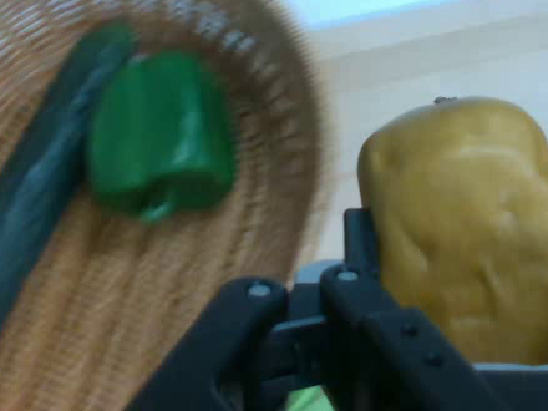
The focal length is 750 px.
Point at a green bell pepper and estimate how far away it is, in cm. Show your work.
Pixel: (161, 136)
Opposite edges: (139, 56), (173, 212)
Size in pixels = √((173 - 139)² + (212 - 56)²) = 160 px
True size ≈ 8.5 cm
Depth = focal length × true size / size in pixels = 750 × 8.5 / 160 = 39.8 cm
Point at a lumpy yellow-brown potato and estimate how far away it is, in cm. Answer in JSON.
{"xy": [471, 224], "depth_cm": 15.5}
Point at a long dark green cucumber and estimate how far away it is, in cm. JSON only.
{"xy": [16, 212], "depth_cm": 36.8}
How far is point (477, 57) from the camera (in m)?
0.45
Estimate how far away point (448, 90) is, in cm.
44.6
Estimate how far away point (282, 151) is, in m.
0.42
